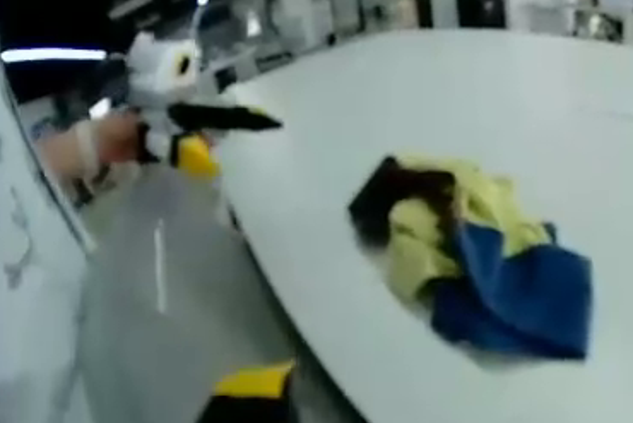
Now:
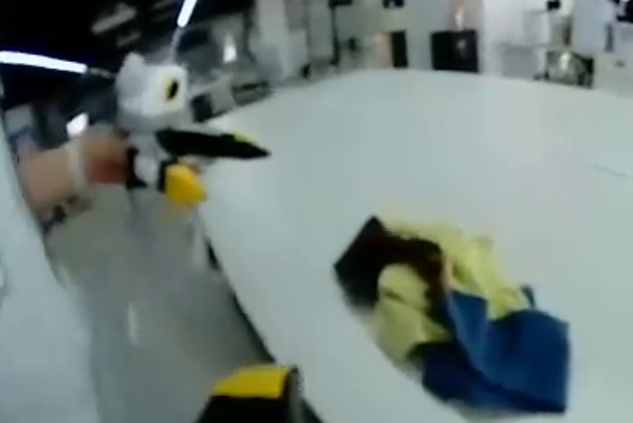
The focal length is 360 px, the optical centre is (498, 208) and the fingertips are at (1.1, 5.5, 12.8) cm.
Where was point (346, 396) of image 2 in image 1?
[355, 346]
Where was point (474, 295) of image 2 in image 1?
[489, 227]
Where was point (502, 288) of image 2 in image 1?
[521, 223]
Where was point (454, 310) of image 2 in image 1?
[467, 244]
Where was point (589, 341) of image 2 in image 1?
[614, 283]
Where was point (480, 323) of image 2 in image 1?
[494, 257]
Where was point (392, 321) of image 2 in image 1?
[402, 257]
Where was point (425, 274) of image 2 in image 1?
[437, 206]
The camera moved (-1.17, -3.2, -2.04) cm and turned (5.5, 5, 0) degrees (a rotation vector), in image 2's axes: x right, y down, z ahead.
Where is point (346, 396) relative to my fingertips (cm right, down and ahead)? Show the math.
Match in image 1: (355, 346)
Lens distortion: too large to triangulate
Estimated depth ≈ 26.0 cm
Right of the camera ≈ -13.1 cm
Down from the camera ≈ 16.2 cm
From the fingertips = (right, down, depth) - fingertips = (-13.1, 16.2, 26.0) - (1.1, 5.5, 12.8) = (-14.2, 10.7, 13.2) cm
Would the fingertips close on that exact spot? no
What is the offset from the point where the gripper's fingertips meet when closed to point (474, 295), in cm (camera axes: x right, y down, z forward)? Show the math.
Match in image 1: (489, 227)
Lens distortion: small
Without the rotation = (489, 227) rotated by (-5.5, -5, 0) degrees = (457, 262)
Disparity in y = 262 - 295 = -33 px
Pixels from centre = 262 - 208 = 54 px
Depth = (focal length * move down - pixels from centre * move ahead) / disparity = (360 * (-3.2) - 54 * (-2.04)) / (-33) = (-1152 - (-110.16)) / (-33) = -1041.84 / (-33) = 31.6 cm
Right of the camera ≈ -2.1 cm
Down from the camera ≈ 7.8 cm
From the fingertips = (right, down, depth) - fingertips = (-2.1, 7.8, 31.6) - (1.1, 5.5, 12.8) = (-3.2, 2.3, 18.8) cm
Would the fingertips close on that exact spot? no
